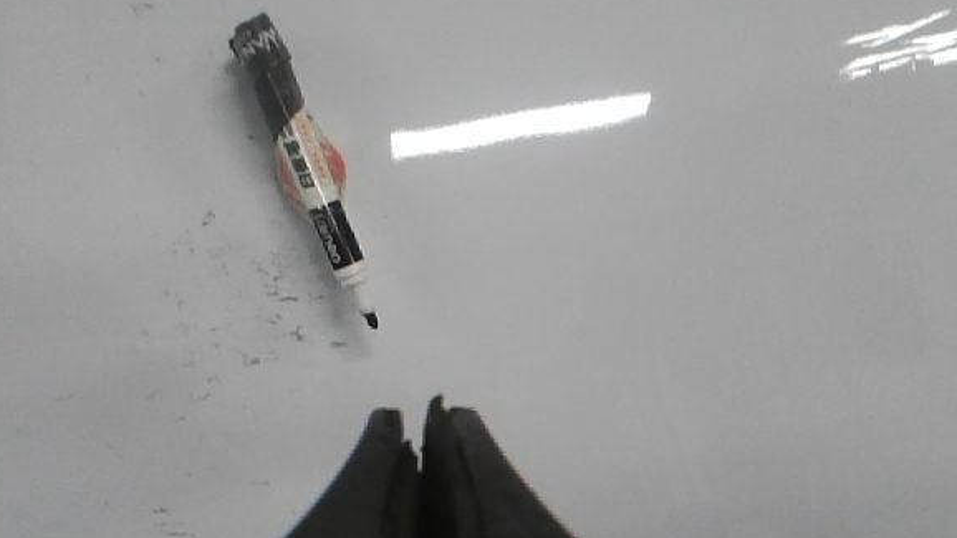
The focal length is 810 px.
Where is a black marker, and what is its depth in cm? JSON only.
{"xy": [312, 166], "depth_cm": 34.3}
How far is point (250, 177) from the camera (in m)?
0.37
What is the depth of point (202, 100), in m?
0.36
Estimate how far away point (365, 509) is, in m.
0.09
